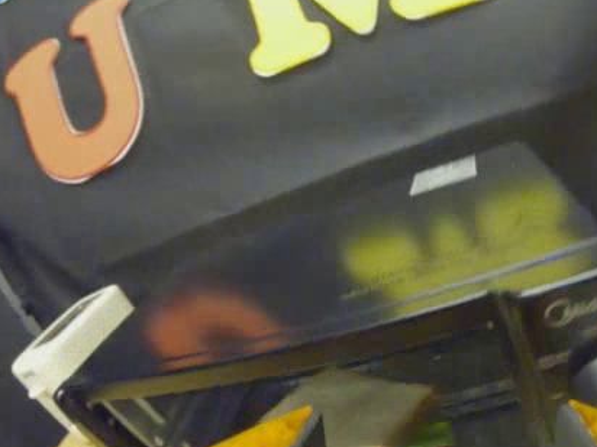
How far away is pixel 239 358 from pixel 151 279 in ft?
1.946

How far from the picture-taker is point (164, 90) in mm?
638

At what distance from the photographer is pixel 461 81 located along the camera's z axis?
51.8cm

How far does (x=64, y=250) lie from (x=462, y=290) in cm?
82.1

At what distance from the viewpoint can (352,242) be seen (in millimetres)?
278

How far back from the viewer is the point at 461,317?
156mm

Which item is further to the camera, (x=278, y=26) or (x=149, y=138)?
(x=149, y=138)

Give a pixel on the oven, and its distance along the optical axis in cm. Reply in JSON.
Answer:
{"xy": [386, 313], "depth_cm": 17.4}

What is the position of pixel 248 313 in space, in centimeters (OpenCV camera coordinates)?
(-2.8, 5.3, 24.5)

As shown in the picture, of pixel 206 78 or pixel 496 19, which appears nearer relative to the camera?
pixel 496 19

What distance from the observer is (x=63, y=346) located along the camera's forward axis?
1.774 ft

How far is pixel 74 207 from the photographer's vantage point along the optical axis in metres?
0.756

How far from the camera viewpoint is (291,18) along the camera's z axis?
56.2 cm

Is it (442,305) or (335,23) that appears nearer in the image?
(442,305)

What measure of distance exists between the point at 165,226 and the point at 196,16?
352 mm

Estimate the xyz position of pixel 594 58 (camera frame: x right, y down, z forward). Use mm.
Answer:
(344, -239, 448)

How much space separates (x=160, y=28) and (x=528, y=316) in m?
0.664

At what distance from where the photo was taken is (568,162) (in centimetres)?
49.8
